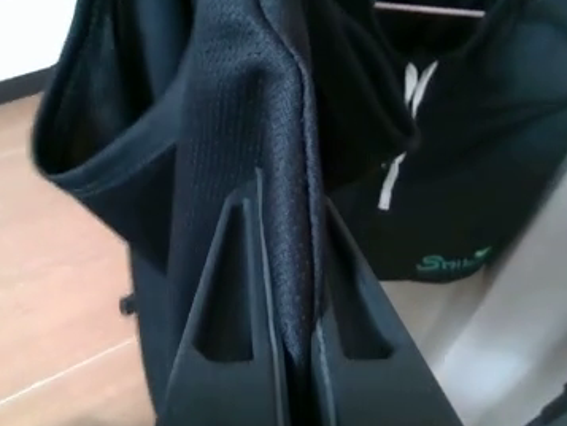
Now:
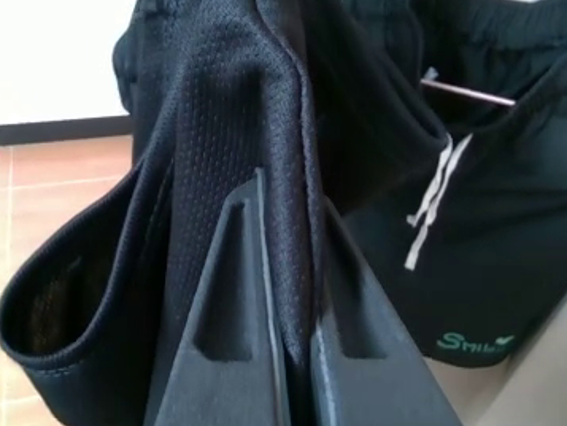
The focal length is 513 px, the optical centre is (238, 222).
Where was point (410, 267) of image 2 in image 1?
[384, 207]
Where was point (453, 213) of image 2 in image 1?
[422, 144]
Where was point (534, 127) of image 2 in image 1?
[500, 39]
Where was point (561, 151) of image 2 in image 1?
[532, 60]
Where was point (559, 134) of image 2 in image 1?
[528, 41]
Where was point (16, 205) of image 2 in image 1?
out of view
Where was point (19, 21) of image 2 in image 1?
out of view
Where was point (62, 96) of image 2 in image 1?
out of view
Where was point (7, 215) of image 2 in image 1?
out of view
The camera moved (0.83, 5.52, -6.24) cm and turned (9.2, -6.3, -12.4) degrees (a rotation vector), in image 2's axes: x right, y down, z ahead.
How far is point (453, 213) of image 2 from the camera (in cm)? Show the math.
Match in image 1: (422, 144)
Lens distortion: small
With the camera's turn undone = (422, 144) rotated by (-9.2, 6.3, 12.4) degrees = (491, 274)
Shift in y = 274 - 213 = 61 px
Pixels from centre = 274 - 222 = 52 px
Depth = (focal length * move down - pixels from centre * move ahead) / shift = (513 * 5.52 - 52 * (-6.24)) / 61 = (2831.76 - (-324.48)) / 61 = 3156.24 / 61 = 51.7 cm
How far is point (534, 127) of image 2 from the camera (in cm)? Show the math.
Match in image 1: (500, 39)
Lens distortion: small
With the camera's turn undone = (500, 39) rotated by (-9.2, 6.3, 12.4) degrees = (591, 185)
Shift in y = 185 - 127 = 58 px
Pixels from centre = 185 - 222 = -37 px
Depth = (focal length * move down - pixels from centre * move ahead) / shift = (513 * 5.52 - (-37) * (-6.24)) / 58 = (2831.76 - 230.88) / 58 = 2600.88 / 58 = 44.8 cm
